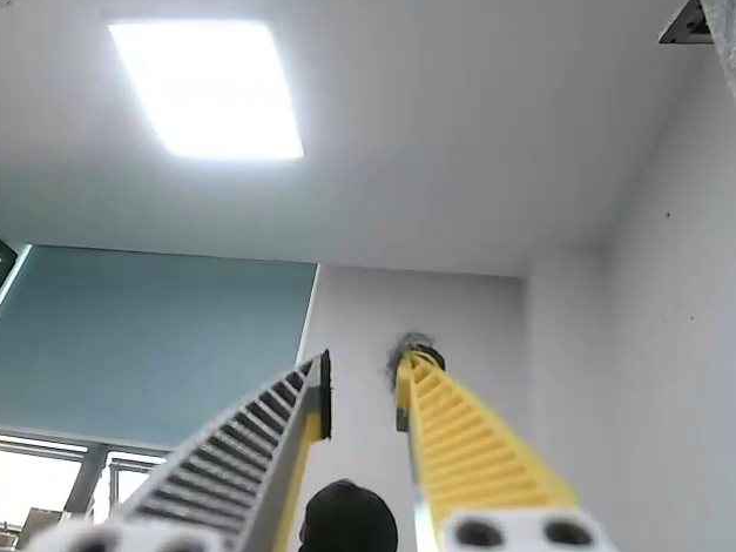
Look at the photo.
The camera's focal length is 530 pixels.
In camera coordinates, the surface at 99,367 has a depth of 1.79 meters.
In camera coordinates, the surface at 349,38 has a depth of 0.97 meters.
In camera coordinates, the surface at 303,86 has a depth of 1.09 meters.
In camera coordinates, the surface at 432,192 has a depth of 1.28 meters.
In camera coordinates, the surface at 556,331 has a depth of 1.36 meters.
